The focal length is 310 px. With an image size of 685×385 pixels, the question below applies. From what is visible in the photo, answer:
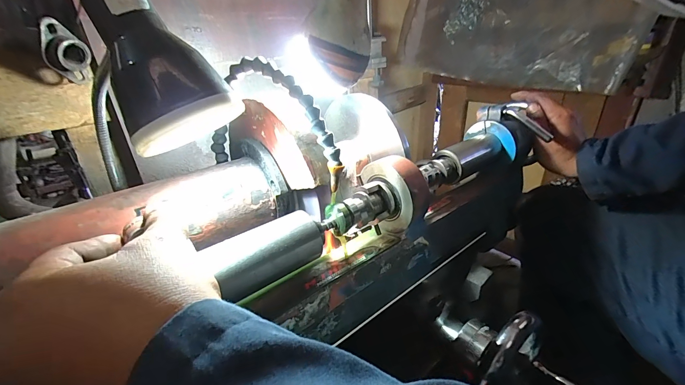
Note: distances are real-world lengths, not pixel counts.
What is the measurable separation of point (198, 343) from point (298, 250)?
0.151 metres

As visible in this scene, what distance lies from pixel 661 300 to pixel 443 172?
0.319 meters

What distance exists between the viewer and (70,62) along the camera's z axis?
1.280ft

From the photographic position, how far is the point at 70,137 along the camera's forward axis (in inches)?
18.27

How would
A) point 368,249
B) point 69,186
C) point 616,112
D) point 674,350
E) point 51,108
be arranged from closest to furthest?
point 368,249, point 674,350, point 51,108, point 69,186, point 616,112

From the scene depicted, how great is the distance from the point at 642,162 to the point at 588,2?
0.605 metres

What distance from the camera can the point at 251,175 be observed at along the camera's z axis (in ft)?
1.088

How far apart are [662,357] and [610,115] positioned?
0.729m

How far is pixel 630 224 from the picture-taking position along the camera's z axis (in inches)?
17.68

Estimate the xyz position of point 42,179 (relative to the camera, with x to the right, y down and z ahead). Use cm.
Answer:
(-46.4, -2.0, 48.2)

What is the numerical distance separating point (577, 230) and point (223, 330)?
571mm

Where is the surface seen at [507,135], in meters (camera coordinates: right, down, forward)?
(0.238, -0.083, 0.449)

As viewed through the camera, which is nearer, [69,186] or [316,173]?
[316,173]

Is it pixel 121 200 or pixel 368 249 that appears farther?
pixel 368 249

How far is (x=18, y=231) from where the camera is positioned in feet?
0.766

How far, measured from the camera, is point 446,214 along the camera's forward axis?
38.5 cm

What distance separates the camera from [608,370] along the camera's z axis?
0.435 m

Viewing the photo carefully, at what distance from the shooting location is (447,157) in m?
0.416

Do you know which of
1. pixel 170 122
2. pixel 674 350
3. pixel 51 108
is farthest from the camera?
pixel 51 108

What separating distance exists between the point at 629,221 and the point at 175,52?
597mm

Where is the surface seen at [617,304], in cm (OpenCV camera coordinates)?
(39.6, 16.1, 45.0)

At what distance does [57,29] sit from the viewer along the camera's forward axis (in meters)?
0.375
